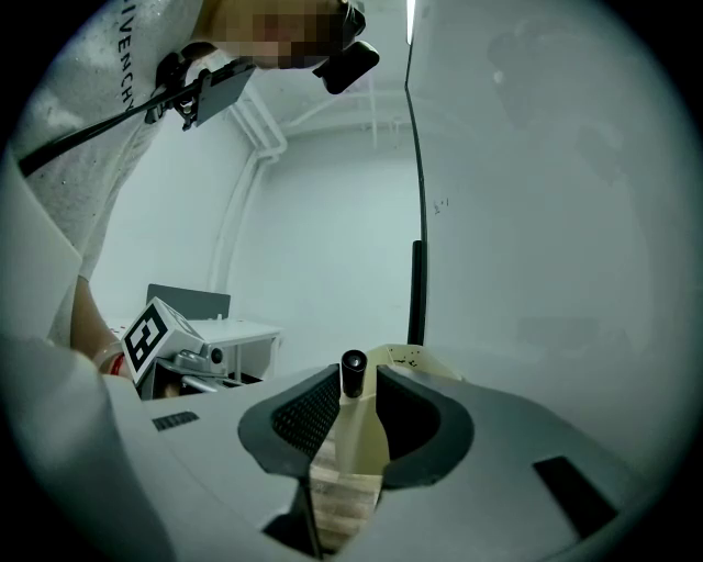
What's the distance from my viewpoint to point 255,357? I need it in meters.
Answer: 1.662 meters
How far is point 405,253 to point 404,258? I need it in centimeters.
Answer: 5.7 centimeters
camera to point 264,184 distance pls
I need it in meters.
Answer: 1.962 meters
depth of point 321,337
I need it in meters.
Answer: 1.598 meters
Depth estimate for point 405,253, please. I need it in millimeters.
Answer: 1571 millimeters
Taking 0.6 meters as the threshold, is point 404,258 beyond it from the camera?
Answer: Yes
